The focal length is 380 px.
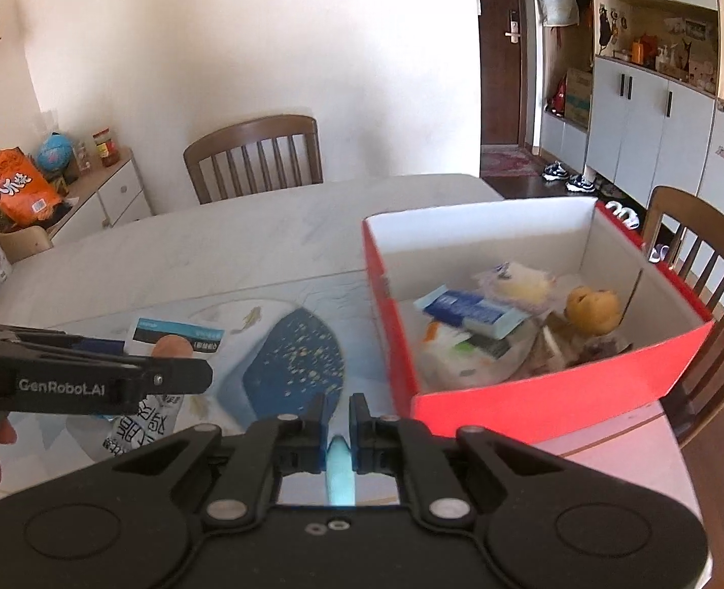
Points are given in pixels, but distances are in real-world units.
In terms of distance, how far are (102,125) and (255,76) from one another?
599 millimetres

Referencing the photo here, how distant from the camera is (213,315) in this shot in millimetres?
437

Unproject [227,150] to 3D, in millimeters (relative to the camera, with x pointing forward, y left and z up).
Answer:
(1134, 437, 481)

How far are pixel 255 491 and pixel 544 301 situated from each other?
12.49 inches

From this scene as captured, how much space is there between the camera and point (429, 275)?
0.41 m

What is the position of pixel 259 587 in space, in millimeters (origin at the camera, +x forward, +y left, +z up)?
(37, 13, -38)

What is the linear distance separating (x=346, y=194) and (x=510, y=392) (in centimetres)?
51.9

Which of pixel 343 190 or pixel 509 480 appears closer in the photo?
pixel 509 480

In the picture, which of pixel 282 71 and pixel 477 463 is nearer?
pixel 477 463

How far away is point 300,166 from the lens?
1.26 metres

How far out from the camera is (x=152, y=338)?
21.1 cm

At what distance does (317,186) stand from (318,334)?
38.9 cm

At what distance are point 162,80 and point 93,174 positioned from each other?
40.9cm

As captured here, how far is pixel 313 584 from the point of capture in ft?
0.13

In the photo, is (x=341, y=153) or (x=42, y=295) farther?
(x=341, y=153)

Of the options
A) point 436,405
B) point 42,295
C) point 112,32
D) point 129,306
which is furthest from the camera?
point 112,32

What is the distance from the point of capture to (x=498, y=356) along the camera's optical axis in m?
0.30

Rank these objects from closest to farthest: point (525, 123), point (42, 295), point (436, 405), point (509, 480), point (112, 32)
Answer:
point (509, 480)
point (436, 405)
point (42, 295)
point (112, 32)
point (525, 123)

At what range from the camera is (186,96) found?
1.06 m

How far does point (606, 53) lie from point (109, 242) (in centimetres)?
274.4

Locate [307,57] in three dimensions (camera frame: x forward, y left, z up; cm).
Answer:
(105.5, 16.5, 77.7)

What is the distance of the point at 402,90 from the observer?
3.831ft

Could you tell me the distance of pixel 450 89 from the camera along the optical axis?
117.2 cm
